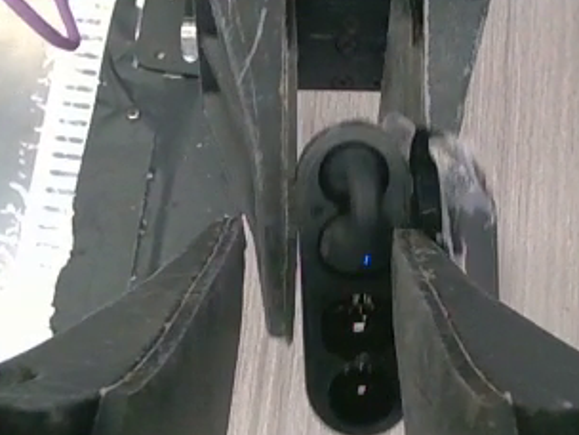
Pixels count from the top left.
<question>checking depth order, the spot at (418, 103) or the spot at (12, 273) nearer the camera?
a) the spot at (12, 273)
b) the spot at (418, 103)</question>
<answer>b</answer>
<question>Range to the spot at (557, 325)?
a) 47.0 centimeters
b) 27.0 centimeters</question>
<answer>a</answer>
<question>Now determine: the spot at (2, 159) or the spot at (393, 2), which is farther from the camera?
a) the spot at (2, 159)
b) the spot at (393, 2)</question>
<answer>a</answer>
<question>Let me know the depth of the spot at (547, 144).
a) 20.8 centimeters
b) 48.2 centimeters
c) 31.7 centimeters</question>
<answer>b</answer>
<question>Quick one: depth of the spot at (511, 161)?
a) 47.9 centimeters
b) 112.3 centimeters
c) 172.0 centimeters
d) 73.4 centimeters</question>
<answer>a</answer>
